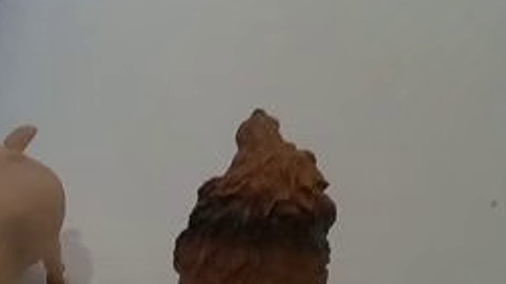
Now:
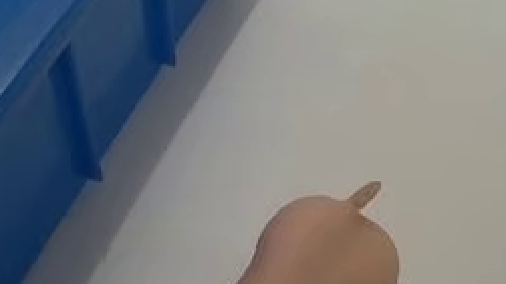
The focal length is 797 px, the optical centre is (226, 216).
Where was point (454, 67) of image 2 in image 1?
[182, 37]
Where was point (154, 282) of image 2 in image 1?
out of view
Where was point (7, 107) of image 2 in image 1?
out of view
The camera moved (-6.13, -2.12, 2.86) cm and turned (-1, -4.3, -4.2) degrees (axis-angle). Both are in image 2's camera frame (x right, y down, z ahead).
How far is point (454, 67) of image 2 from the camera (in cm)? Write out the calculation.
In image 1: (182, 37)
Lens distortion: small
Corrected for the turn = (182, 37) rotated by (1, 4.3, 4.2) degrees = (256, 22)
Parallax in x = 256 - 454 = -198 px
Pixels from centre = 256 - 226 = 30 px
Depth = (focal length * move right - pixels from centre * move ahead) / parallax = (797 * (-6.13) - 30 * 2.86) / (-198) = (-4885.61 - 85.8) / (-198) = -4971.41 / (-198) = 25.1 cm
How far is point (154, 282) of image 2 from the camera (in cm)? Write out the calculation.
In image 1: out of view, so can't triangulate
Estimated depth: about 20.3 cm
